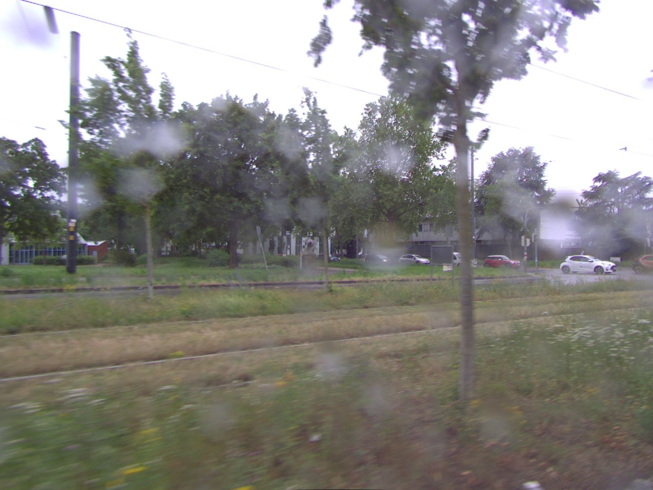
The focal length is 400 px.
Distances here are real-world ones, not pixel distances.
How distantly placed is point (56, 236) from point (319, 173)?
6258cm

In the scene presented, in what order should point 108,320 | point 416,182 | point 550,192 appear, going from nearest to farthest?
point 108,320
point 416,182
point 550,192

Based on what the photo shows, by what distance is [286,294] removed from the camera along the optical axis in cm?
1141

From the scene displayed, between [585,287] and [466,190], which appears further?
[466,190]

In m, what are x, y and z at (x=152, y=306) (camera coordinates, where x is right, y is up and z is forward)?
(-4.14, -1.40, 9.72)

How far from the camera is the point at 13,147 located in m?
31.7

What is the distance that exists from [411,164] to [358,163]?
5.74 metres

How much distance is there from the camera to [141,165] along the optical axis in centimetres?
1028

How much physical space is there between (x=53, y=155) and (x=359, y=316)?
3483 centimetres

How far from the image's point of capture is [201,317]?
870cm

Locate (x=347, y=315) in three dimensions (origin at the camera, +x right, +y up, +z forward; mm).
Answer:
(439, -1419, 8445)

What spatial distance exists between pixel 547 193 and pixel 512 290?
56.4 meters

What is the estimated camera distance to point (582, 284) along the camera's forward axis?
52.9 feet

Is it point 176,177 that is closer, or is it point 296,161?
point 296,161

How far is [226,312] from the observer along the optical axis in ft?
30.2

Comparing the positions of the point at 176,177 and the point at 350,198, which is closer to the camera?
the point at 176,177

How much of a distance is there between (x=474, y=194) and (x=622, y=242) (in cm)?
2209

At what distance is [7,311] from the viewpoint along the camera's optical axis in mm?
8214

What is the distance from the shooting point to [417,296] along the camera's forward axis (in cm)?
1256

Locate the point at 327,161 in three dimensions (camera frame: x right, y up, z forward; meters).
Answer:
(0.03, 2.68, 13.49)

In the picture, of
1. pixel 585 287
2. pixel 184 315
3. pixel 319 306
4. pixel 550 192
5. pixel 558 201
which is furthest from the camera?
pixel 558 201

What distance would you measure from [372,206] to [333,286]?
30.7 m

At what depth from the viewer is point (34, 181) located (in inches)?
1340
